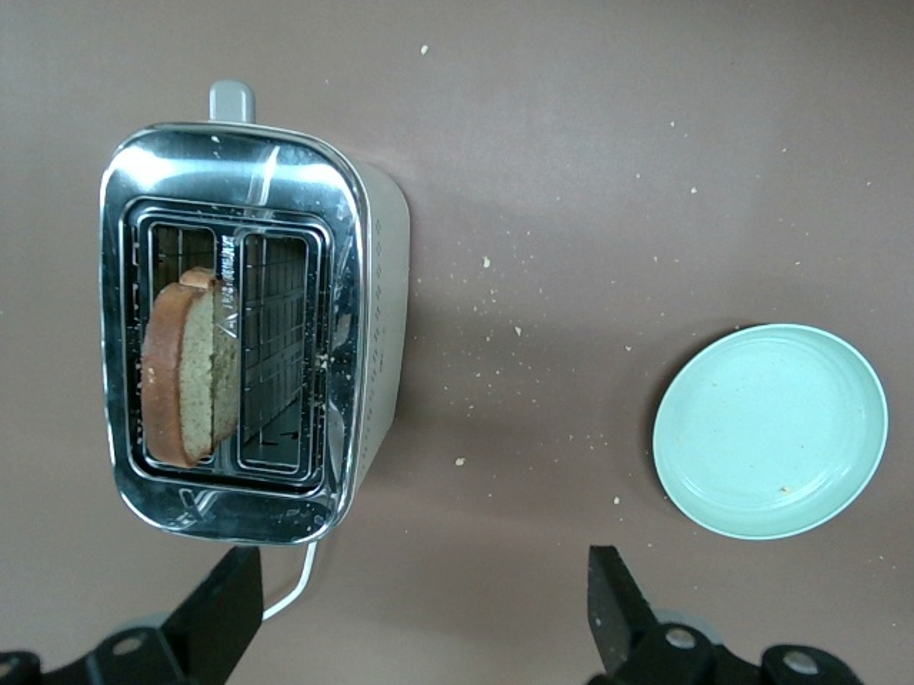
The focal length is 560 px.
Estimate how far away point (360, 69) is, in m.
0.449
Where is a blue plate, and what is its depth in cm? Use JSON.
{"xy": [773, 424], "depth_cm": 49.3}
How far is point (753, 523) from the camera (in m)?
0.508
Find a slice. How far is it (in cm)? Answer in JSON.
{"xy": [189, 393], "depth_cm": 28.4}
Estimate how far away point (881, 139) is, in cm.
44.2
